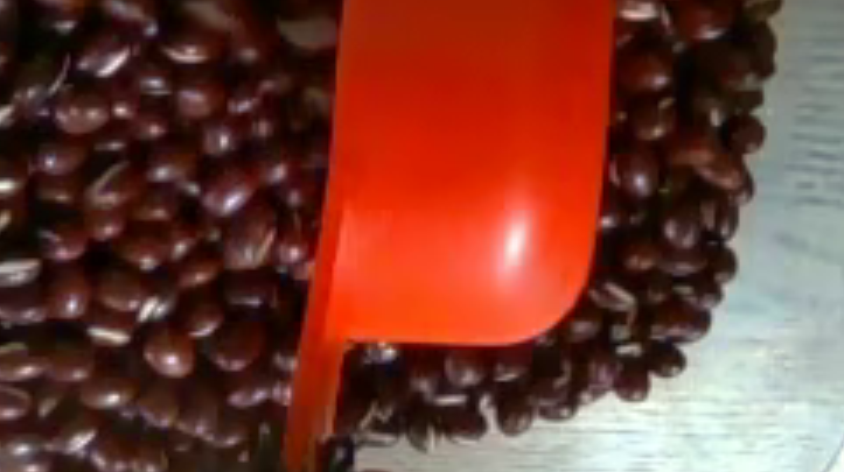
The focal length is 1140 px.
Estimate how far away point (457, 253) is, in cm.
11.2
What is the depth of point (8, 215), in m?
0.137
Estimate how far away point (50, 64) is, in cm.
13.0
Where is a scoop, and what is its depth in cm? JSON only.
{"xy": [471, 57], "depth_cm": 11.1}
